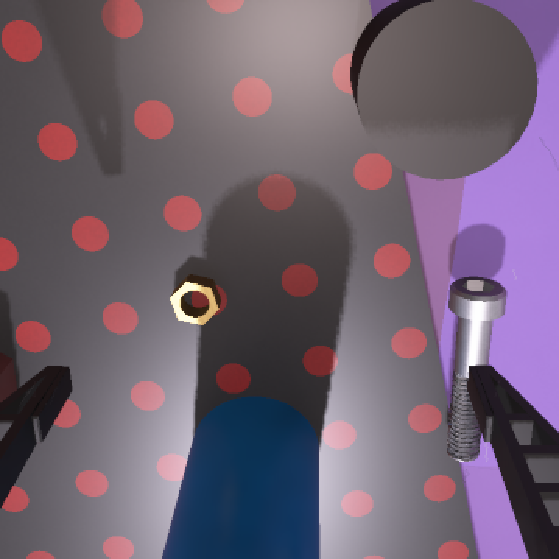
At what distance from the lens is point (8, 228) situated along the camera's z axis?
0.16 meters

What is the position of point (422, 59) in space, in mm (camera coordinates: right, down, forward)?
(24, -37, 120)

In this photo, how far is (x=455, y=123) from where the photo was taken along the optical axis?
4.89 inches

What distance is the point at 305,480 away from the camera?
0.525ft

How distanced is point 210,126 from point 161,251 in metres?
0.03

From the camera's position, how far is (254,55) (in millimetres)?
146

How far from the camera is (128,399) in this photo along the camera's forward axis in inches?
7.13

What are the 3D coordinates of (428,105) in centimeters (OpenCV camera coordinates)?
(2.6, -3.0, 12.3)

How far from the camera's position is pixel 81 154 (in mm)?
157

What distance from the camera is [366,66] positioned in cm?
12.1

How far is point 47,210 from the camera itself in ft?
0.53
